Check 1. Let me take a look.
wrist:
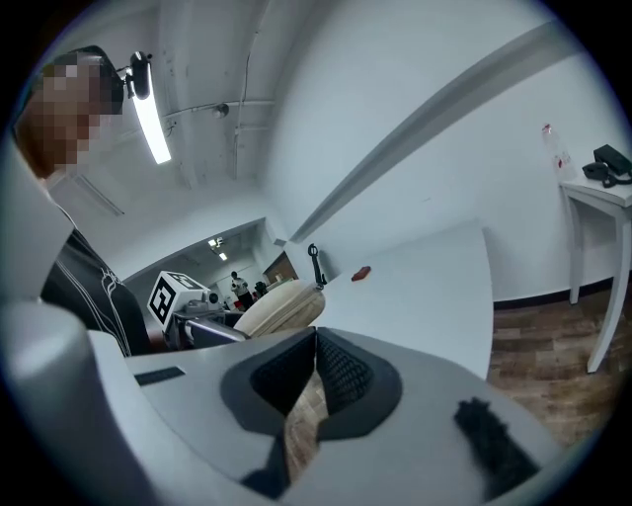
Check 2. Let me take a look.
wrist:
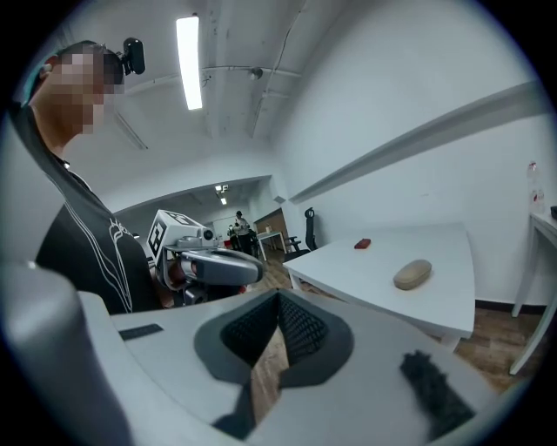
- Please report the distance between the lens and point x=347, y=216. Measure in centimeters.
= 154.5
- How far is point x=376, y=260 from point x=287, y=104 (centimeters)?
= 241.1
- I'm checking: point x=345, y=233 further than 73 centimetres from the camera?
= yes
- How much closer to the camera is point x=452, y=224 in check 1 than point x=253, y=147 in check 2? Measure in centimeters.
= 171.0
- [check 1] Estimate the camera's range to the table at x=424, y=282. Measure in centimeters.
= 44.1
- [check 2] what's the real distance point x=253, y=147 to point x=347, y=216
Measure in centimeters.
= 225.1
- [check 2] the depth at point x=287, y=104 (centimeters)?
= 169.4
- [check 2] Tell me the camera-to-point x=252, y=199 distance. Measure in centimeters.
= 514.8
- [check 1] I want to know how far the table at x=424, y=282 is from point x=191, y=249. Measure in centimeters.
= 294.1
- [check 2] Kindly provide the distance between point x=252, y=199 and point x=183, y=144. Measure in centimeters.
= 329.9
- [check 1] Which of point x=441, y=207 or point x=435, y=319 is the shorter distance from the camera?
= point x=435, y=319
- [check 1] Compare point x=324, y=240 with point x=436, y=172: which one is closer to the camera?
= point x=436, y=172
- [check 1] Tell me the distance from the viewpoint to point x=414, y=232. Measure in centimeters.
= 104.0
